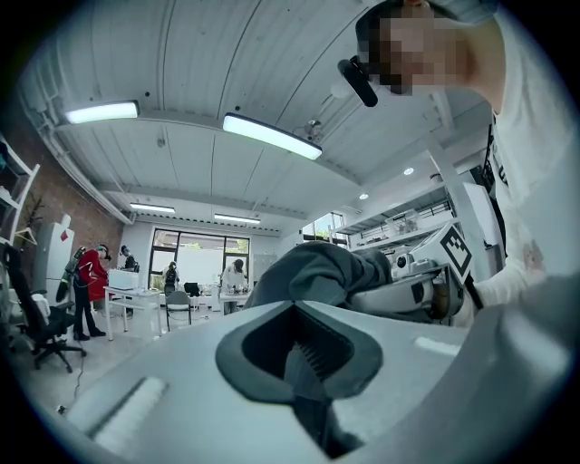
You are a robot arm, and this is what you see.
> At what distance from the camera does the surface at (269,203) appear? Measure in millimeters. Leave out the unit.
3534
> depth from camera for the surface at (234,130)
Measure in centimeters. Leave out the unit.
118.8
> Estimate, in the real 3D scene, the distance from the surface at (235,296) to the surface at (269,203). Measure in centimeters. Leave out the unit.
237.9
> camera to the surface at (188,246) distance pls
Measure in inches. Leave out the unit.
162.5
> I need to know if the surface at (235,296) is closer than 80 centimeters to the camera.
no
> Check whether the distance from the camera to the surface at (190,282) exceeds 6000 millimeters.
no
